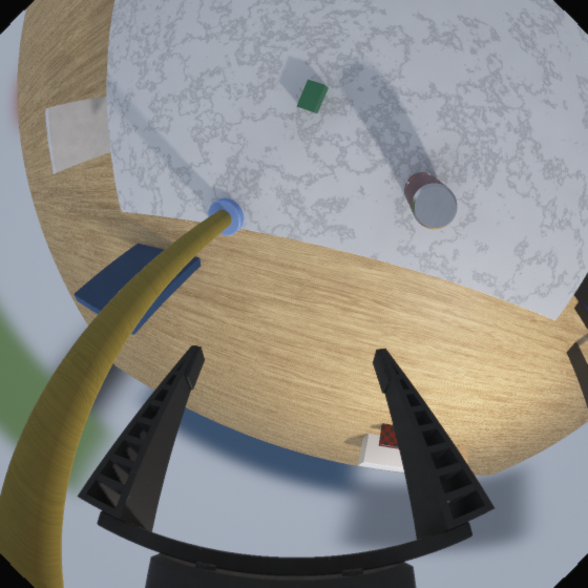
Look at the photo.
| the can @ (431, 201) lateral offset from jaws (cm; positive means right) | 20 |
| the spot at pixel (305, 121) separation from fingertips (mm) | 431 |
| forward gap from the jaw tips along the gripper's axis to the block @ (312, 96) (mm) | 344 |
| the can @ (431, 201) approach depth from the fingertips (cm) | 24 |
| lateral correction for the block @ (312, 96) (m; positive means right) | 0.03 |
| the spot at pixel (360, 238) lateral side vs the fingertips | right |
